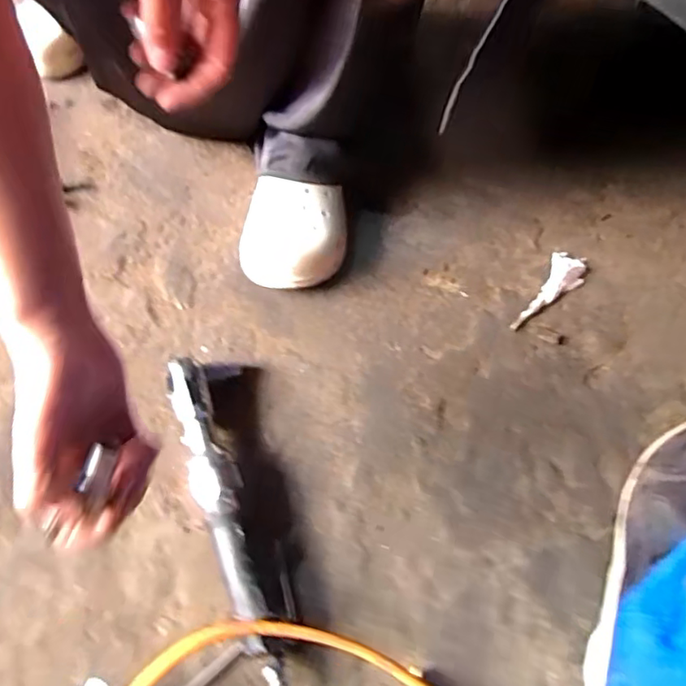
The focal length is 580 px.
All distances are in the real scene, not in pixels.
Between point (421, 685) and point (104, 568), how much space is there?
263 millimetres

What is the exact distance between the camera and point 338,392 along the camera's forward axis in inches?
22.17

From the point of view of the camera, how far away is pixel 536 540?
1.684 feet

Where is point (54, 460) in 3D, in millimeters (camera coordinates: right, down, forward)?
(-154, 63, 304)

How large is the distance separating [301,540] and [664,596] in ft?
0.867

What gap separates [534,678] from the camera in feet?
1.554

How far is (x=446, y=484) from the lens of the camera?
52.8cm

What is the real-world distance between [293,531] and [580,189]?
54.7cm

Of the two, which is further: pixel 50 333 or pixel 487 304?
pixel 487 304

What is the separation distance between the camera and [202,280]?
1.991 ft

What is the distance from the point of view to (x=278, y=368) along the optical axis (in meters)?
0.564

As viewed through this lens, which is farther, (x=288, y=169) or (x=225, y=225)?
(x=225, y=225)

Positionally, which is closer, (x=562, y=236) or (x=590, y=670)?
(x=590, y=670)

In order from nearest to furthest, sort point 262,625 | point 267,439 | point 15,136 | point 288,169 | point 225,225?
1. point 15,136
2. point 262,625
3. point 267,439
4. point 288,169
5. point 225,225

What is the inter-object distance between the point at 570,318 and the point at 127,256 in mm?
479

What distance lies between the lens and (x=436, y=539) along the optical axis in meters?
0.510

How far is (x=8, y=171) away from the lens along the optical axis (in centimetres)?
31.1

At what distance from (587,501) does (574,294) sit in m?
0.224

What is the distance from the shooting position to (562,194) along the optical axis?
2.372 feet

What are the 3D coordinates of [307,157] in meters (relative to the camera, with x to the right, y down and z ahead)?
(-0.037, -0.194, 0.590)

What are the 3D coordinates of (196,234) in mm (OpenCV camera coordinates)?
(-164, -121, 629)

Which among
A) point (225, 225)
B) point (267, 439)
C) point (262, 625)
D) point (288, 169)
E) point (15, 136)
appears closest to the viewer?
point (15, 136)

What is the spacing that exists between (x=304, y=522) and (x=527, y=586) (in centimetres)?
19.2
